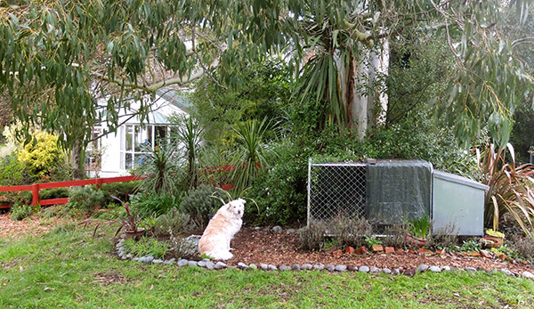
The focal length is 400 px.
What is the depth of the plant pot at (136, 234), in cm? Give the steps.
Endpoints: (124, 236), (145, 231)
True span ~ 30.6 cm
Apparent span = sqrt((145 - 124)**2 + (236 - 231)**2) = 22 px
Depth = focal length * true span / apparent span = 400 * 30.6 / 22 = 556.4 cm
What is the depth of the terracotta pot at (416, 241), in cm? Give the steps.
Endpoints: (405, 238), (427, 243)
True span ~ 30.0 cm
Apparent span = sqrt((427 - 405)**2 + (243 - 238)**2) = 23 px
Depth = focal length * true span / apparent span = 400 * 30.0 / 23 = 521.7 cm
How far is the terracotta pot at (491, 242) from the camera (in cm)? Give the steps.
Endpoints: (480, 241), (499, 244)
True span ~ 25.8 cm
Apparent span = sqrt((499 - 480)**2 + (244 - 241)**2) = 19 px
Depth = focal length * true span / apparent span = 400 * 25.8 / 19 = 543.2 cm
